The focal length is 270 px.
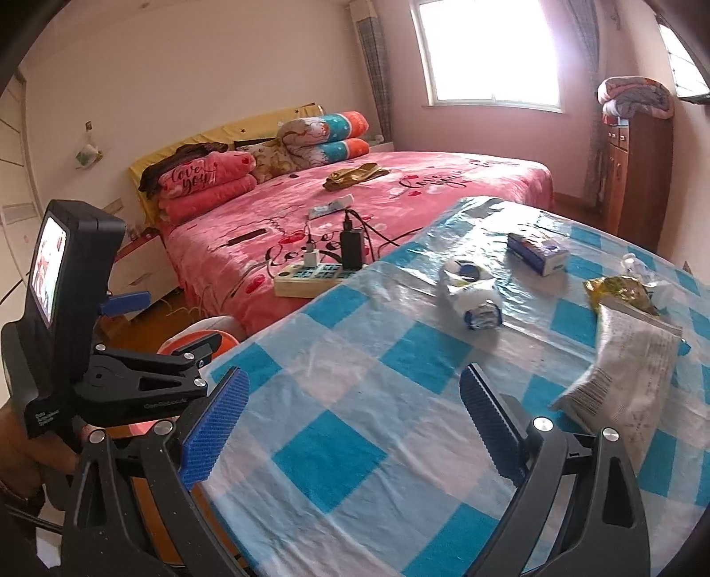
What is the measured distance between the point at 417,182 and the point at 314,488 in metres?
1.055

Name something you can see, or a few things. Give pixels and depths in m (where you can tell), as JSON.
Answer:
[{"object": "desk", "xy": [355, 444], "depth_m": 0.158}, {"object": "blue box", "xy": [537, 253], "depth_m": 0.258}, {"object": "crumpled white bottle", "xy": [471, 293], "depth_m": 0.224}, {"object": "yellow wrapper", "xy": [621, 288]}, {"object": "large white bag", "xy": [621, 373]}]

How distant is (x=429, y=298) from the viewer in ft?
0.858

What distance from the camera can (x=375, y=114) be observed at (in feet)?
8.800

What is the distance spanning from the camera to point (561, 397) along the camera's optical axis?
130 millimetres

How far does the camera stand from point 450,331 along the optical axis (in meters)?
0.223

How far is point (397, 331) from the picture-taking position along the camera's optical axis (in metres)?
0.234

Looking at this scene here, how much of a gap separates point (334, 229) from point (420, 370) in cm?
61.2

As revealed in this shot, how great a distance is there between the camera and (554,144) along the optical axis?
1.700 meters

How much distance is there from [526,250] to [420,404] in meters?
0.223

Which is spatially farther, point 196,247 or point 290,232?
point 196,247

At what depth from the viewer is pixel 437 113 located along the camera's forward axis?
232.9 centimetres

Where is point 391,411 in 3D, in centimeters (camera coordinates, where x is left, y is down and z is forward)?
(-2.3, 8.0, 17.4)

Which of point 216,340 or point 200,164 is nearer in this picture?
point 216,340

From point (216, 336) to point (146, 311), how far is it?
190.3cm

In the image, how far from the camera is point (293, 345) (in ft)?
0.780

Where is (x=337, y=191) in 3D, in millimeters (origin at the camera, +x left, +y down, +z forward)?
(86, -425, 1085)

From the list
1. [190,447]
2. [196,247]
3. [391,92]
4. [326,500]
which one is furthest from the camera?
[391,92]
